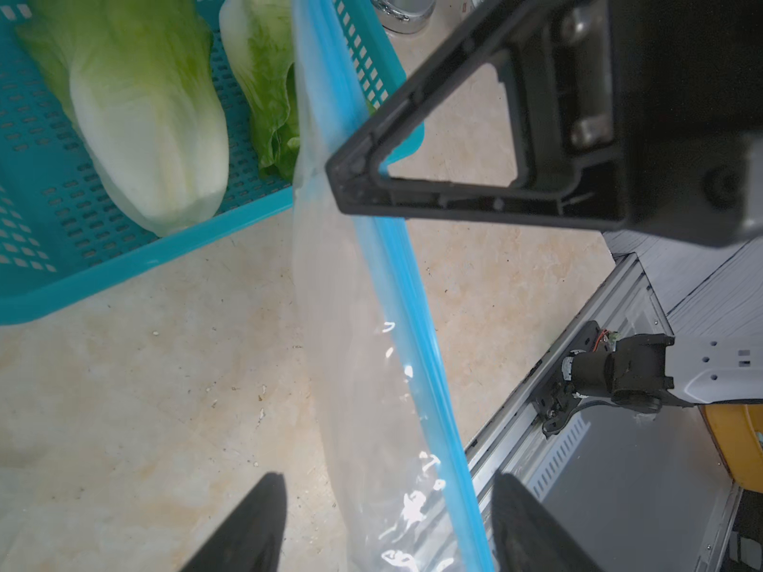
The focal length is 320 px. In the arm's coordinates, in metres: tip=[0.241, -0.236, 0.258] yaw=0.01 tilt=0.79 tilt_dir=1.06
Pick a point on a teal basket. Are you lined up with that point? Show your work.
Teal basket: at (23, 239)
Where the gripper would land if it went straight down: (268, 406)
Offset right in the picture ≈ -0.177 m
Offset up in the picture ≈ 0.119 m
Picture right, in the arm's axes = (cos(yaw), sin(yaw)) = (cos(0.01), sin(0.01)) = (1.000, 0.010)
Picture up, in the arm's axes = (-sin(yaw), cos(yaw)) = (-0.010, 1.000)
Move = offset right × picture right + offset up × picture up = -0.177 × (1.000, 0.010) + 0.119 × (-0.010, 1.000) = (-0.178, 0.117) m
Target = tip + move = (0.241, -0.236) + (-0.178, 0.117) = (0.063, -0.119) m
Distance to move = √((-0.178)² + 0.117²) = 0.213 m
Lined up (within 0.02 m)? 0.213 ≥ 0.02, so no
